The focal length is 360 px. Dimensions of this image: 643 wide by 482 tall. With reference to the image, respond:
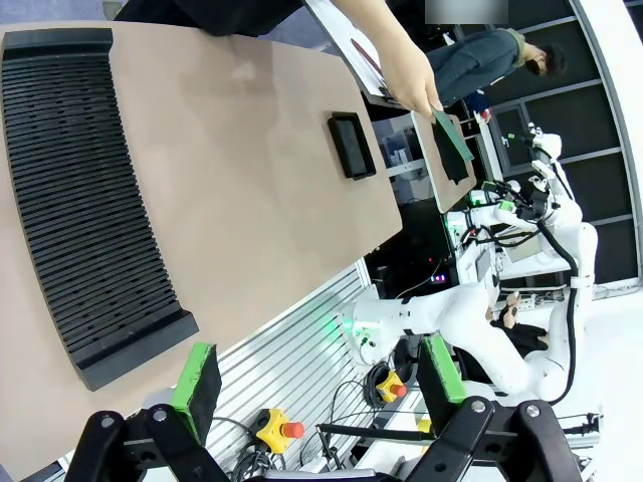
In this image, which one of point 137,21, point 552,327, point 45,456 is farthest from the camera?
point 552,327

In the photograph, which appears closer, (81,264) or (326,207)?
(81,264)

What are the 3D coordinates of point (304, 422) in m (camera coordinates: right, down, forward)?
(-0.042, 0.460, 0.879)

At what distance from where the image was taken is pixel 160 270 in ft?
1.552

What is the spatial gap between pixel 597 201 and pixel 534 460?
16.778 ft

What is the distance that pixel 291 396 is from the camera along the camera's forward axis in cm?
86.5

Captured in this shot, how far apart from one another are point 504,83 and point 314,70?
412.4cm

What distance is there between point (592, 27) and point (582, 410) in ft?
14.098

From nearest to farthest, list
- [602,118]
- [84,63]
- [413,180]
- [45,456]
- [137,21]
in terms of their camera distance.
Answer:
1. [45,456]
2. [84,63]
3. [137,21]
4. [413,180]
5. [602,118]

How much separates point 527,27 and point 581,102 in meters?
1.142

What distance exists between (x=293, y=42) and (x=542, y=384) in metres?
2.305

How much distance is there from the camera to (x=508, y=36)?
5.468ft

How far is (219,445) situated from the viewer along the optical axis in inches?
26.23

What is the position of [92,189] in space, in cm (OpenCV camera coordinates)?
(-29.8, -7.5, 40.9)

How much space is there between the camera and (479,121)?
3998 mm

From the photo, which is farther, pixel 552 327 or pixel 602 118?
pixel 602 118

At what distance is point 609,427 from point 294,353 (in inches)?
131.90

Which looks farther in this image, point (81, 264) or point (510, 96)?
point (510, 96)

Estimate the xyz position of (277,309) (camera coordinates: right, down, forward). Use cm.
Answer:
(-8.1, 11.9, 67.3)

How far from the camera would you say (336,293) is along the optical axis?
107.5 centimetres

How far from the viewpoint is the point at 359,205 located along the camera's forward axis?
974 mm

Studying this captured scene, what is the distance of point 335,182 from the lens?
0.904m

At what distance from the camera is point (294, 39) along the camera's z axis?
2146 millimetres
